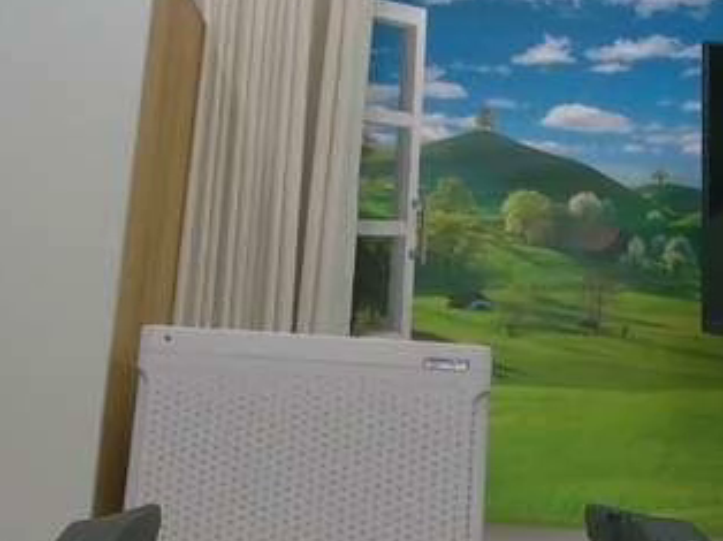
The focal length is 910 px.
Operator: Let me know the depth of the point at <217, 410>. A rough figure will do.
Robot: 1.41 meters.
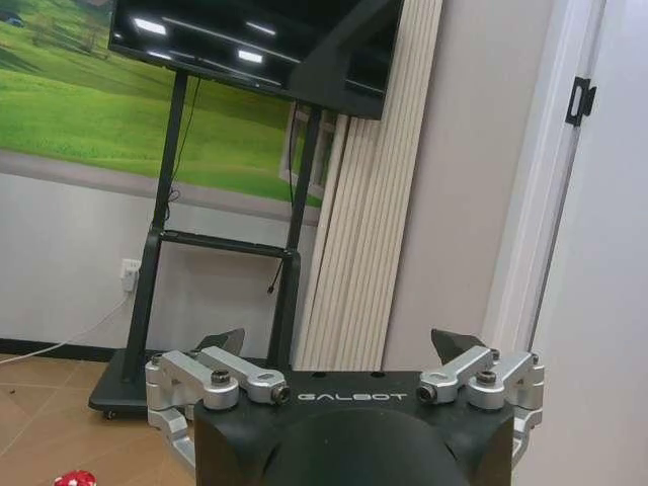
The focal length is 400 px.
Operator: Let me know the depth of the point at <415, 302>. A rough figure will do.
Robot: 1.59 meters.
